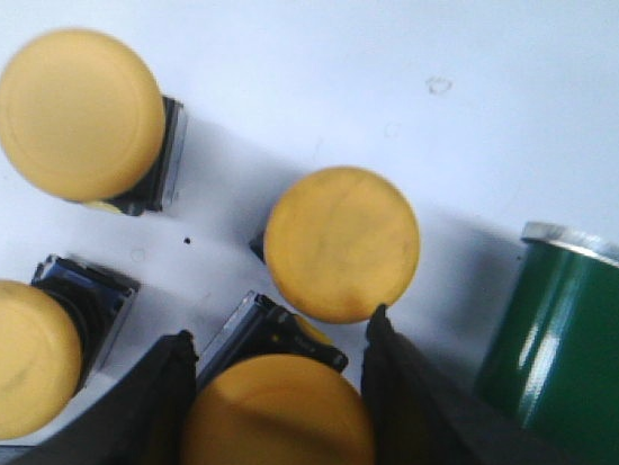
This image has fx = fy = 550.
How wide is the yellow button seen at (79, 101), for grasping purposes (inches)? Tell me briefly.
To grasp the yellow button seen at (79, 101), the gripper must open about 1.5 inches.
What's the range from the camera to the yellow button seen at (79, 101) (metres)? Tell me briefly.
The distance between the lens and the yellow button seen at (79, 101) is 0.127 metres.
